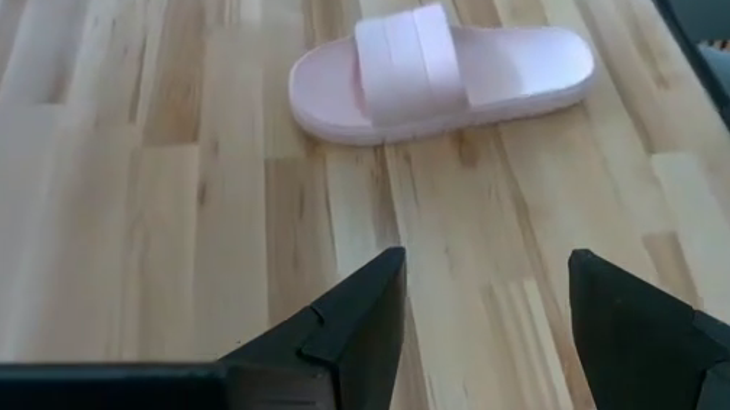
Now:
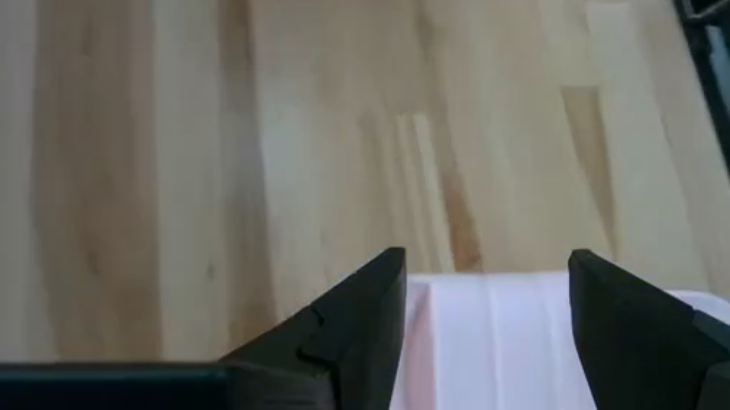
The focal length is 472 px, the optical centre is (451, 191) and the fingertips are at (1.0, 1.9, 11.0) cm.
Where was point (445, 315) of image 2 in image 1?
out of view
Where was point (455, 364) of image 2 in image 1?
out of view
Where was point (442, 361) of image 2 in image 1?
out of view
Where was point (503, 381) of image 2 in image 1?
out of view
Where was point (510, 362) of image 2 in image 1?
out of view
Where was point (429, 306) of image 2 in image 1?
out of view
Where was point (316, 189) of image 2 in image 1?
[455, 350]
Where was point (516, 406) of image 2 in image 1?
out of view
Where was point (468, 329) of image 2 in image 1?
out of view
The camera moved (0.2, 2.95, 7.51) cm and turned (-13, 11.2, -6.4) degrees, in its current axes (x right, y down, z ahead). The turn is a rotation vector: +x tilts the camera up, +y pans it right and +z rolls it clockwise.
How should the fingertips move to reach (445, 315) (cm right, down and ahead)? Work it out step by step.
Same point in image 1: out of view, so can't triangulate
Estimated depth: about 19.8 cm
Right of the camera = (x - centre x) * depth / focal length = (445 - 451) * 19.8 / 472 = -0.3 cm
Down from the camera = (y - centre y) * depth / focal length = (315 - 191) * 19.8 / 472 = 5.2 cm
From the fingertips = (right, down, depth) - fingertips = (-0.3, 5.2, 19.8) - (1.0, 1.9, 11.0) = (-1.3, 3.3, 8.8) cm
If I closed now, would that point be between the fingertips? no
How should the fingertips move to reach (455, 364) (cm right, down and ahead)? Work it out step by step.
Same point in image 1: out of view, so can't triangulate
Estimated depth: about 19.1 cm
Right of the camera = (x - centre x) * depth / focal length = (455 - 451) * 19.1 / 472 = 0.2 cm
Down from the camera = (y - centre y) * depth / focal length = (364 - 191) * 19.1 / 472 = 7.0 cm
From the fingertips = (right, down, depth) - fingertips = (0.2, 7.0, 19.1) - (1.0, 1.9, 11.0) = (-0.8, 5.1, 8.1) cm
If I closed now, would that point be between the fingertips? no
